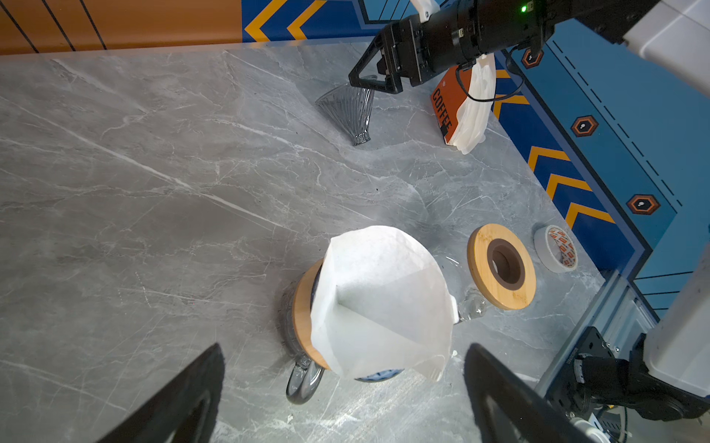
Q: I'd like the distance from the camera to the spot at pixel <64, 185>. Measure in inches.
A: 11.0 inches
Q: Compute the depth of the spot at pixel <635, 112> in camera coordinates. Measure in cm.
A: 50.6 centimetres
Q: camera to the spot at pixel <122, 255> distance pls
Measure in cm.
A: 27.7 centimetres
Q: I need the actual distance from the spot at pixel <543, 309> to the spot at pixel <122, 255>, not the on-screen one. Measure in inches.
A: 26.3 inches
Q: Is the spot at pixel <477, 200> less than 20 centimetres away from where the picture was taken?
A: no
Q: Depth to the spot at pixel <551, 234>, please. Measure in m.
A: 0.536 metres
